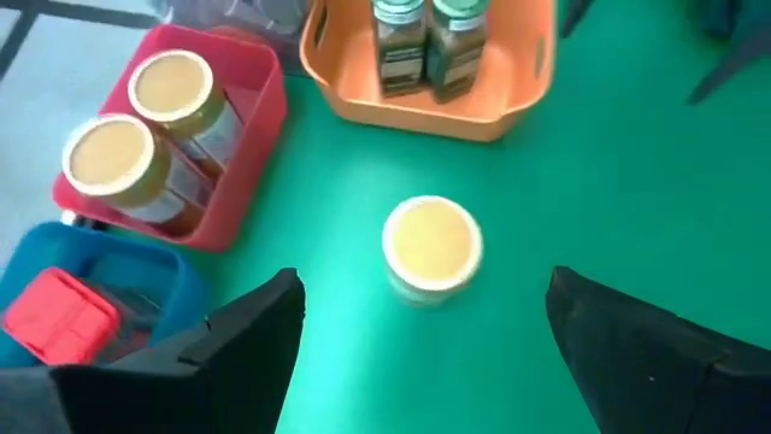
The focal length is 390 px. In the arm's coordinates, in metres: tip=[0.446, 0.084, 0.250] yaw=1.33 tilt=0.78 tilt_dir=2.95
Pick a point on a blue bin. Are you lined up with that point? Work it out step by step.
Blue bin: at (118, 263)
Spot straight below the gripper: (416, 362)
Offset right in the picture: about -0.265 m
Offset up in the picture: about 0.081 m
Picture right, in the arm's axes = (cos(yaw), sin(yaw)) = (cos(1.33), sin(1.33)) = (0.238, 0.971)
Picture up, in the arm's axes = (-sin(yaw), cos(yaw)) = (-0.971, 0.238)
Move = offset right * picture right + offset up * picture up = -0.265 * (0.238, 0.971) + 0.081 * (-0.971, 0.238) = (-0.142, -0.238) m
Target = tip + move = (0.446, 0.084) + (-0.142, -0.238) = (0.304, -0.154) m
Length of the move = sqrt((-0.142)^2 + (-0.238)^2) = 0.277 m
Lined up (within 0.02 m)? 0.277 >= 0.02, so no
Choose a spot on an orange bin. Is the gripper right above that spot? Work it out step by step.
Orange bin: at (510, 52)
Spot straight below the gripper: (416, 362)
Offset right in the picture: about 0.105 m
Offset up in the picture: about 0.299 m
Picture right, in the arm's axes = (cos(yaw), sin(yaw)) = (cos(1.33), sin(1.33)) = (0.238, 0.971)
Picture up, in the arm's axes = (-sin(yaw), cos(yaw)) = (-0.971, 0.238)
Move = offset right * picture right + offset up * picture up = 0.105 * (0.238, 0.971) + 0.299 * (-0.971, 0.238) = (-0.265, 0.173) m
Target = tip + move = (0.446, 0.084) + (-0.265, 0.173) = (0.181, 0.257) m
Length of the move = sqrt((-0.265)^2 + 0.173^2) = 0.316 m
Lined up (within 0.02 m)? 0.316 >= 0.02, so no
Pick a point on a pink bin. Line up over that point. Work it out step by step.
Pink bin: at (242, 60)
Spot straight below the gripper: (416, 362)
Offset right in the picture: about -0.157 m
Offset up in the picture: about 0.260 m
Picture right, in the arm's axes = (cos(yaw), sin(yaw)) = (cos(1.33), sin(1.33)) = (0.238, 0.971)
Picture up, in the arm's axes = (-sin(yaw), cos(yaw)) = (-0.971, 0.238)
Move = offset right * picture right + offset up * picture up = -0.157 * (0.238, 0.971) + 0.260 * (-0.971, 0.238) = (-0.290, -0.091) m
Target = tip + move = (0.446, 0.084) + (-0.290, -0.091) = (0.156, -0.007) m
Length of the move = sqrt((-0.290)^2 + (-0.091)^2) = 0.304 m
Lined up already (within 0.02 m)? 0.304 >= 0.02, so no
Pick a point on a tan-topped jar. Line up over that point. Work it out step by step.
Tan-topped jar: at (177, 97)
Spot straight below the gripper: (416, 362)
Offset right in the picture: about -0.164 m
Offset up in the picture: about 0.164 m
Picture right, in the arm's axes = (cos(yaw), sin(yaw)) = (cos(1.33), sin(1.33)) = (0.238, 0.971)
Picture up, in the arm's axes = (-sin(yaw), cos(yaw)) = (-0.971, 0.238)
Move = offset right * picture right + offset up * picture up = -0.164 * (0.238, 0.971) + 0.164 * (-0.971, 0.238) = (-0.198, -0.120) m
Target = tip + move = (0.446, 0.084) + (-0.198, -0.120) = (0.248, -0.036) m
Length of the move = sqrt((-0.198)^2 + (-0.120)^2) = 0.232 m
Lined up already (within 0.02 m)? 0.232 >= 0.02, so no
